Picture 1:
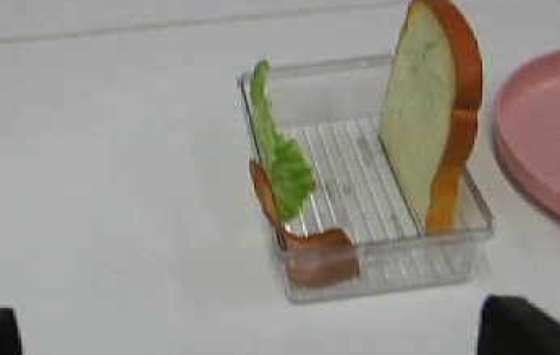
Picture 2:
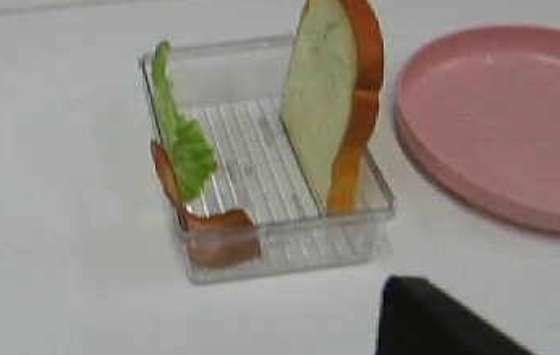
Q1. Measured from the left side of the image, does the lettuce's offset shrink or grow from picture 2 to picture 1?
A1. grow

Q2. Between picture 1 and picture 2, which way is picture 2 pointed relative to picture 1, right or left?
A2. right

